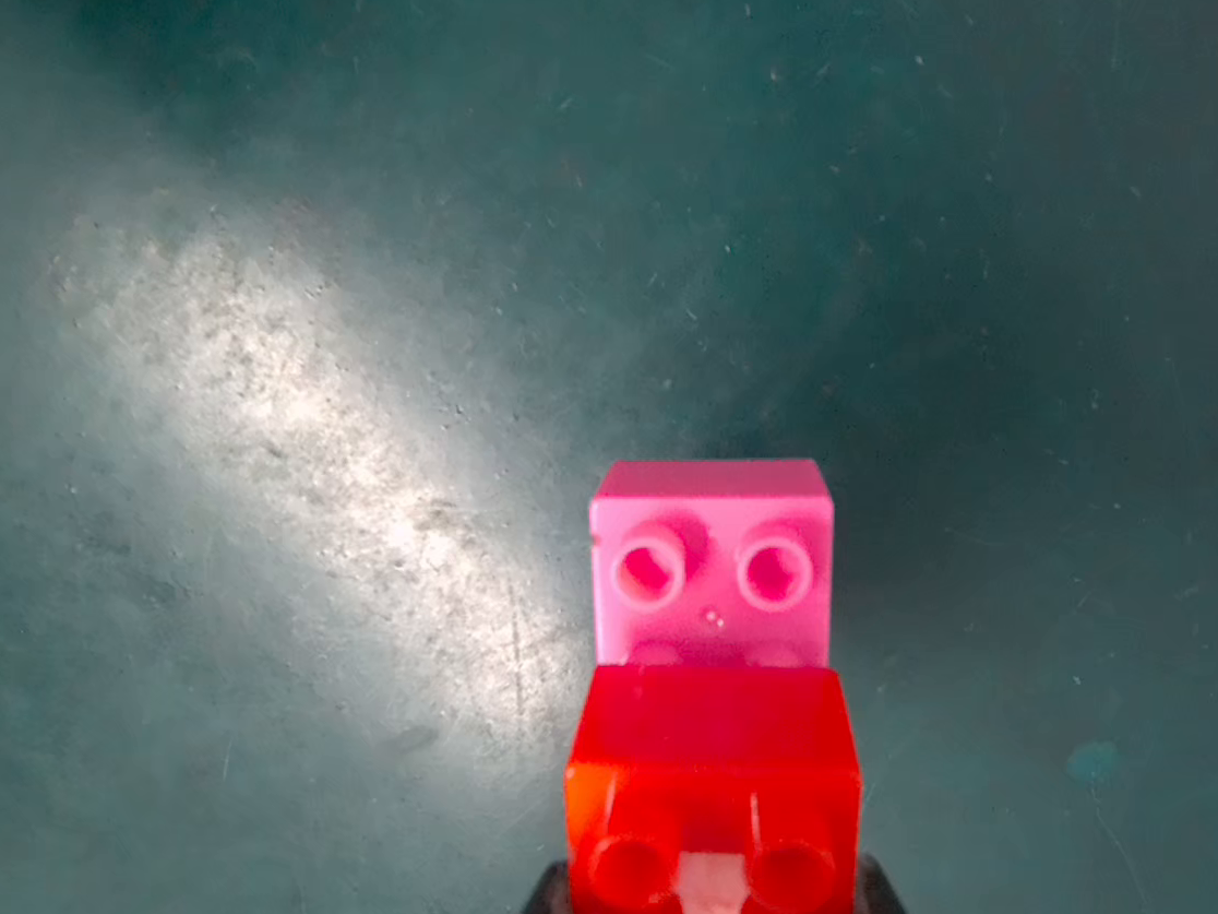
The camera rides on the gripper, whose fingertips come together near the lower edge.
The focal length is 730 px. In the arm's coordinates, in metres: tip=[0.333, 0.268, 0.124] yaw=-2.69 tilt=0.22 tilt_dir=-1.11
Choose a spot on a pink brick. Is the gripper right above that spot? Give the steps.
Pink brick: at (708, 556)
Going straight down, the gripper lands at: (693, 908)
Gap right in the picture: about 0.002 m
Gap up in the picture: about 0.040 m
Picture right, in the arm's axes = (cos(yaw), sin(yaw)) = (cos(-2.69), sin(-2.69)) = (-0.900, -0.436)
Picture up, in the arm's axes = (-sin(yaw), cos(yaw)) = (0.436, -0.900)
Move = gap right * picture right + gap up * picture up = 0.002 * (-0.900, -0.436) + 0.040 * (0.436, -0.900) = (0.016, -0.037) m
Target = tip + move = (0.333, 0.268) + (0.016, -0.037) = (0.349, 0.231) m
Length of the move = sqrt(0.016^2 + (-0.037)^2) = 0.040 m
Lined up (within 0.02 m)? 0.040 >= 0.02, so no
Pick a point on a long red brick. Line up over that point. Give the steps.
Long red brick: at (708, 757)
Going straight down, the gripper lands at: (693, 908)
Gap right in the picture: about 0.001 m
Gap up in the picture: about 0.026 m
Picture right, in the arm's axes = (cos(yaw), sin(yaw)) = (cos(-2.69), sin(-2.69)) = (-0.900, -0.436)
Picture up, in the arm's axes = (-sin(yaw), cos(yaw)) = (0.436, -0.900)
Move = gap right * picture right + gap up * picture up = 0.001 * (-0.900, -0.436) + 0.026 * (0.436, -0.900) = (0.010, -0.024) m
Target = tip + move = (0.333, 0.268) + (0.010, -0.024) = (0.343, 0.244) m
Length of the move = sqrt(0.010^2 + (-0.024)^2) = 0.026 m
Lined up before the move (within 0.02 m)? 0.026 >= 0.02, so no
